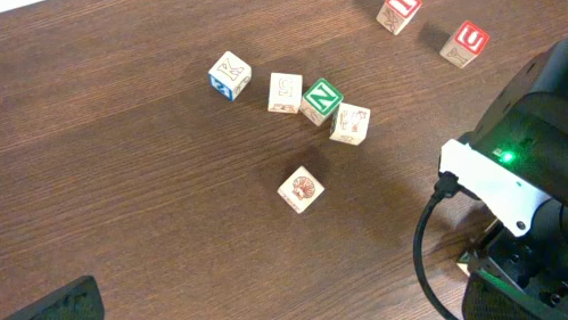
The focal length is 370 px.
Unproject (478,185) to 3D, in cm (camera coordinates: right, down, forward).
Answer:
(14.1, 1.8, 26.5)

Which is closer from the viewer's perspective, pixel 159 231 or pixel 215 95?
pixel 159 231

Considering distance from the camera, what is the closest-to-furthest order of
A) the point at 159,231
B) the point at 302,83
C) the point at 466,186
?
the point at 466,186
the point at 159,231
the point at 302,83

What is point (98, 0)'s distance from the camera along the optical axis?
396mm

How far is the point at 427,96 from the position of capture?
40.3 centimetres

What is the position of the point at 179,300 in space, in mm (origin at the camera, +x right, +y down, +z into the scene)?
(-95, 127, 333)

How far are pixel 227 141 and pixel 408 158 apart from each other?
7.38 inches

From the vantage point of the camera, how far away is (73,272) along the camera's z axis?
1.088 feet

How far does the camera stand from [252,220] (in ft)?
1.167

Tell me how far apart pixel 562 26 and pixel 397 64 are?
22.0 centimetres

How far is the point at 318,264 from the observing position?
35.1cm

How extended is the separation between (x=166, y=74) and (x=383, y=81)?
230mm

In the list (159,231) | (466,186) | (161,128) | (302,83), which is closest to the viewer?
(466,186)

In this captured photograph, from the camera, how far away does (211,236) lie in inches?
13.75

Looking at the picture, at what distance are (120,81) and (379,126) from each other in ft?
0.893

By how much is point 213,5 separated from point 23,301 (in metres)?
0.342

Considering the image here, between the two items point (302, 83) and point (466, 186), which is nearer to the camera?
point (466, 186)

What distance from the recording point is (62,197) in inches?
13.63

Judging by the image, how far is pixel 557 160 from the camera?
0.171 m

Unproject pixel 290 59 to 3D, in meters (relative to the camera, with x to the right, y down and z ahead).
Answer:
(0.007, -0.108, 0.399)

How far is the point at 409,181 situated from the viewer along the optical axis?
14.89 inches

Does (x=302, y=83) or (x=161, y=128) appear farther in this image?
(x=302, y=83)

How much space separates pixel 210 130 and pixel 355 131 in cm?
14.4
